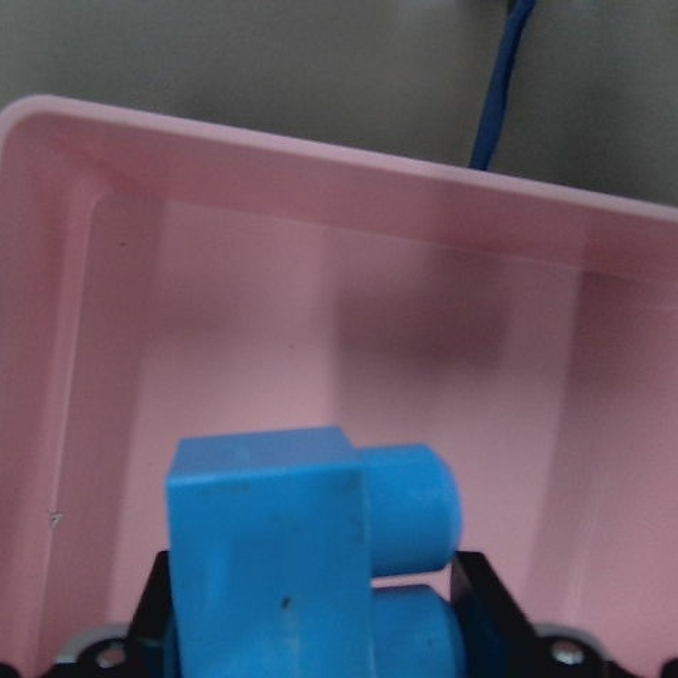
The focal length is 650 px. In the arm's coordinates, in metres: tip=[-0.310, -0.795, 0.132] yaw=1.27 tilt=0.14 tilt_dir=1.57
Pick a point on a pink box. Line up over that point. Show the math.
Pink box: pixel (184, 278)
Where the gripper would land: (328, 576)
Error right in the picture ≈ -0.034 m
Error up in the picture ≈ 0.077 m
Picture right, in the arm's axes = (cos(yaw), sin(yaw)) = (cos(1.27), sin(1.27)) = (0.296, 0.955)
Picture up, in the arm's axes = (-sin(yaw), cos(yaw)) = (-0.955, 0.296)
Move = error right × picture right + error up × picture up = -0.034 × (0.296, 0.955) + 0.077 × (-0.955, 0.296) = (-0.084, -0.010) m
Target = tip + move = (-0.310, -0.795) + (-0.084, -0.010) = (-0.394, -0.805) m
Length of the move = √((-0.084)² + (-0.010)²) = 0.085 m
Lined up to begin with (within 0.02 m)? 0.085 ≥ 0.02, so no
